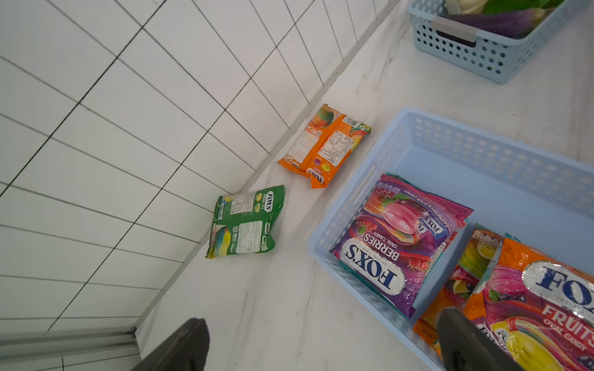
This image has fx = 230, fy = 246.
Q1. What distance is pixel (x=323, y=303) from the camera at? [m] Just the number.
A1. 0.37

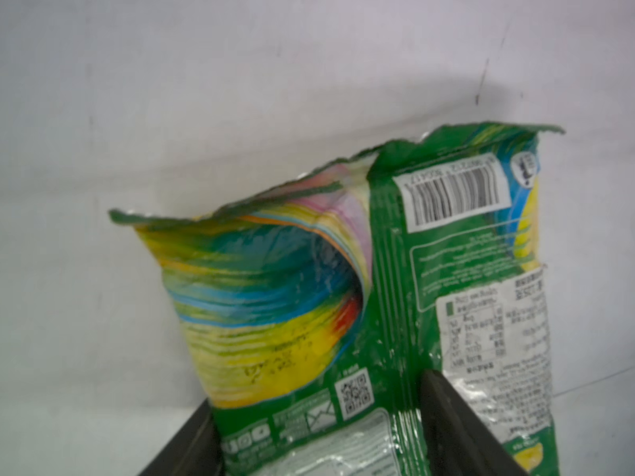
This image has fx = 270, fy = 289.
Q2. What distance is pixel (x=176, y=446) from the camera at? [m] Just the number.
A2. 0.06

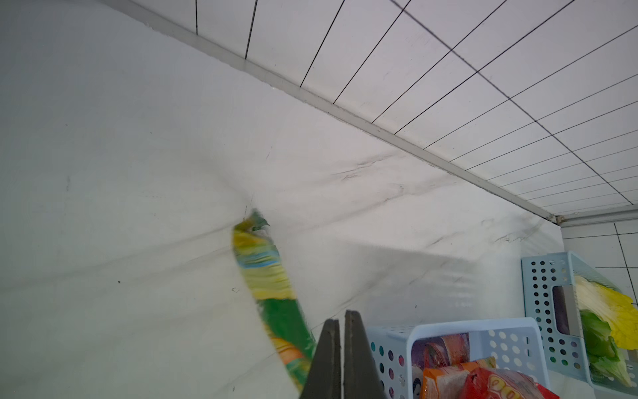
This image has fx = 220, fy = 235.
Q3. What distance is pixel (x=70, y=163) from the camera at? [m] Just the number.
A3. 0.18

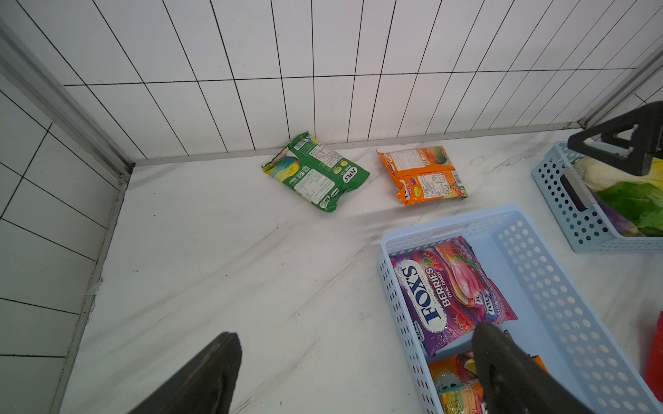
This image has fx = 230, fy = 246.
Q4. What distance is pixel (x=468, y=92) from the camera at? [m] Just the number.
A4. 0.51

